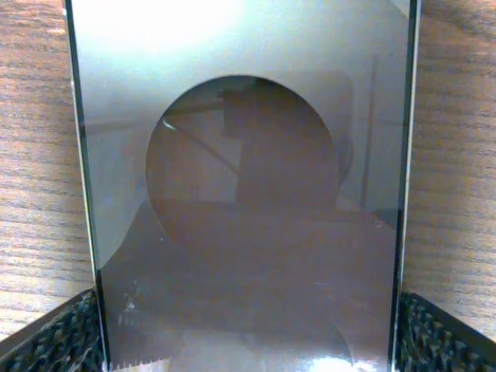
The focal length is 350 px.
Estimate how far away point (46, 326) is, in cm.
7.2
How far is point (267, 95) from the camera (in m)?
0.08
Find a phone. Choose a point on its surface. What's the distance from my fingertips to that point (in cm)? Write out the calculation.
Where the fingertips would meet: pixel (256, 312), depth: about 9.5 cm
Phone: pixel (244, 95), depth: about 7.7 cm
Forward = object depth - fingertip depth = 7.7 - 9.5 = -1.8 cm
Right of the fingertips: about -0.3 cm
Down from the fingertips: about -5.5 cm
Distance = sqrt(forward^2 + right^2 + down^2) = sqrt((-1.8)^2 + (-0.3)^2 + (-5.5)^2) = 5.8 cm
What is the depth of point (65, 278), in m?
0.10
